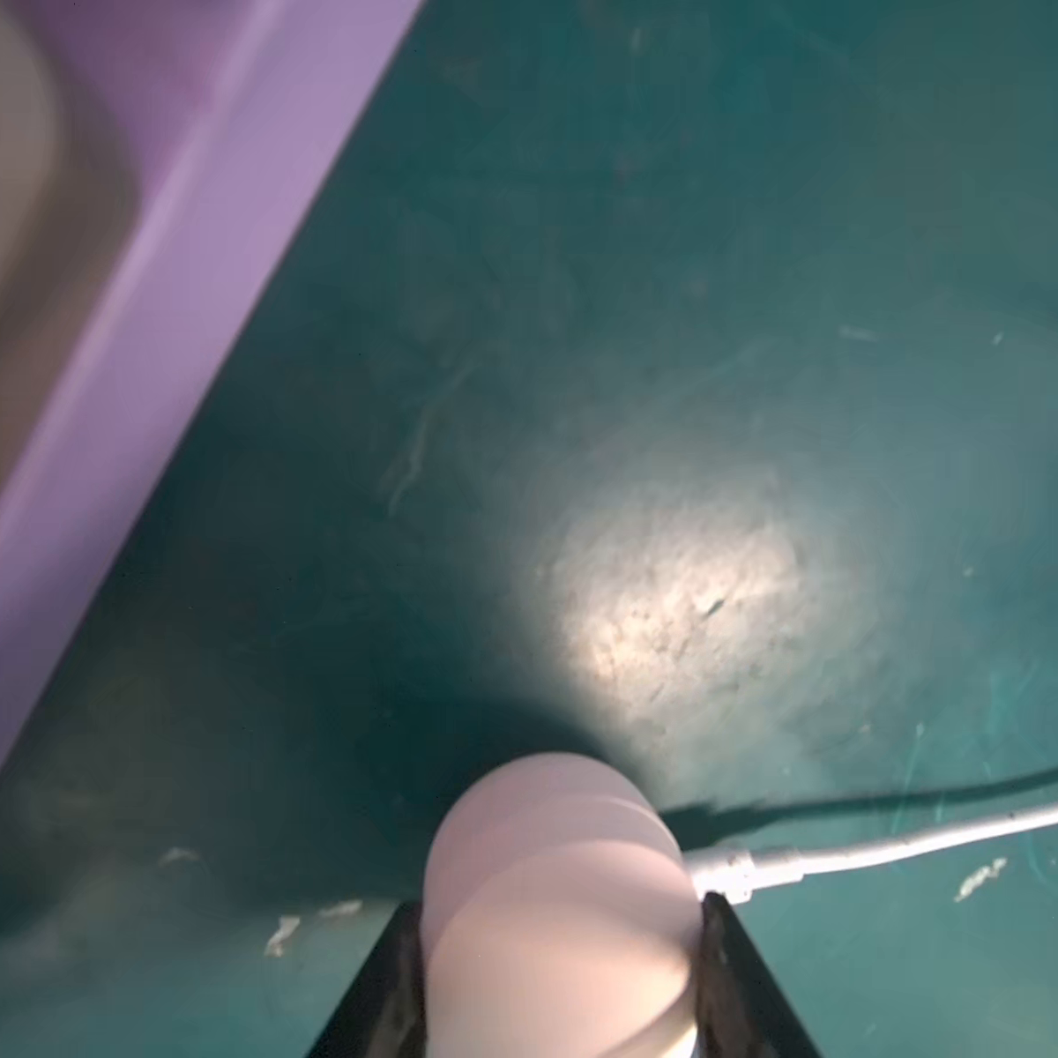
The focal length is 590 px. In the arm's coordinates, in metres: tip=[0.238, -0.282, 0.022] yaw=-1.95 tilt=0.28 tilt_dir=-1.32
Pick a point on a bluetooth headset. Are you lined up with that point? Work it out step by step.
Bluetooth headset: pixel (551, 879)
Going straight down, the gripper lands at: (557, 911)
Error right in the image ≈ -0.005 m
Error up in the image ≈ 0.020 m
Image right, in the arm's axes = (cos(yaw), sin(yaw)) = (cos(-1.95), sin(-1.95)) = (-0.370, -0.929)
Image up, in the arm's axes = (-sin(yaw), cos(yaw)) = (0.929, -0.370)
Move = error right × image right + error up × image up = -0.005 × (-0.370, -0.929) + 0.020 × (0.929, -0.370) = (0.020, -0.003) m
Target = tip + move = (0.238, -0.282) + (0.020, -0.003) = (0.258, -0.285) m
Distance to move = √(0.020² + (-0.003)²) = 0.02022 m
Lined up (within 0.02 m)? 0.02022 ≥ 0.02, so no
